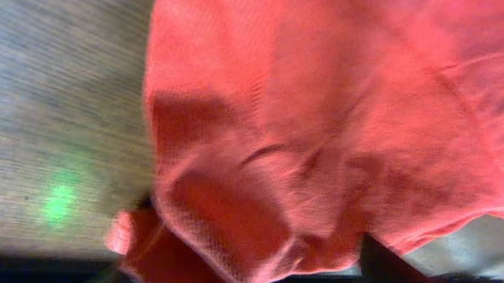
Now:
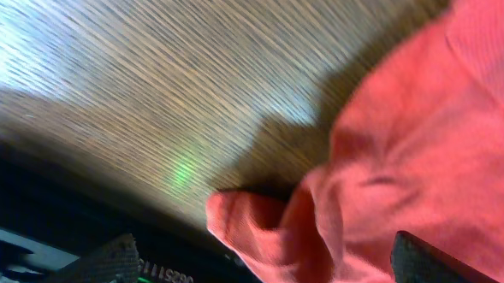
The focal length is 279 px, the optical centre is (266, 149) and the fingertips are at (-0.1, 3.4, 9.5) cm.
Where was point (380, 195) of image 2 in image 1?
[272, 168]
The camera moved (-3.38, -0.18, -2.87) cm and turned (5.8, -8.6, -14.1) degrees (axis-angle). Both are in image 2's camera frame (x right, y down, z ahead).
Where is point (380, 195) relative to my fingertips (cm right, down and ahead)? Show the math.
Same point in image 1: (272, 168)
Lens distortion: small
With the camera's turn undone = (272, 168) rotated by (-5.8, 8.6, 14.1) degrees = (306, 203)
Disparity in x = 306 - 380 = -74 px
Pixels from centre = 306 - 266 = 40 px
Depth = (focal length * move right - pixels from centre * move ahead) / disparity = (279 * (-3.38) - 40 * (-2.87)) / (-74) = (-943.02 - (-114.8)) / (-74) = -828.22 / (-74) = 11.2 cm
Right of the camera = (x - centre x) * depth / focal length = (380 - 266) * 11.2 / 279 = 4.6 cm
Down from the camera = (y - centre y) * depth / focal length = (195 - 149) * 11.2 / 279 = 1.8 cm
From the fingertips = (right, down, depth) - fingertips = (4.6, 1.8, 11.2) - (-0.1, 3.4, 9.5) = (4.7, -1.6, 1.7) cm
Between the fingers? no
